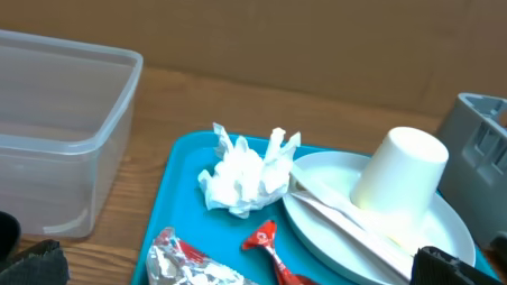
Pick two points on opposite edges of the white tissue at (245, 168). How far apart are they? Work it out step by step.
Actual size ≈ 6.8 cm
Opposite edges: (219, 162), (289, 180)
Apparent size = √((289 - 219)² + (180 - 162)²) = 72 px
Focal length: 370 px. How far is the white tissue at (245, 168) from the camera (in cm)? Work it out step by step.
Depth = focal length × actual size / apparent size = 370 × 6.8 / 72 = 34.9 cm
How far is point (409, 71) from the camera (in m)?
0.611
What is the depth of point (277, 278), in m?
0.278
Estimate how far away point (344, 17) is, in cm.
56.6
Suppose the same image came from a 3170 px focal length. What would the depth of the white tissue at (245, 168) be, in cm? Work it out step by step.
Depth = focal length × actual size / apparent size = 3170 × 6.8 / 72 = 299.4 cm
